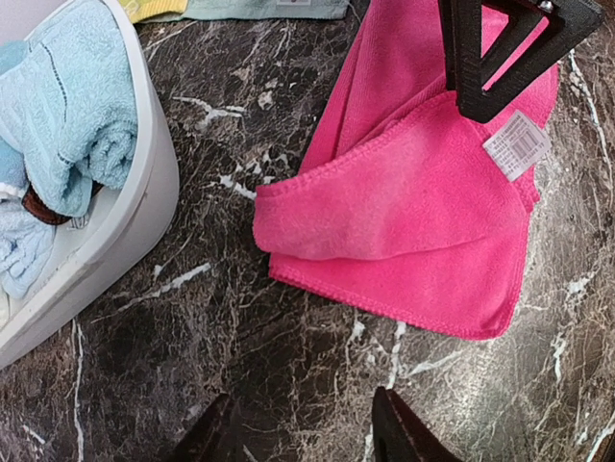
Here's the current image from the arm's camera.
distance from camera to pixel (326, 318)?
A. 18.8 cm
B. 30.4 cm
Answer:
A
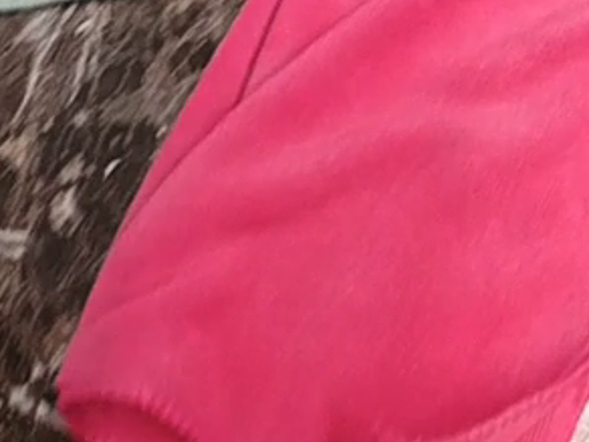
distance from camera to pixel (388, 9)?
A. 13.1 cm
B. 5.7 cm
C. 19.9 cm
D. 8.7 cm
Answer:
C
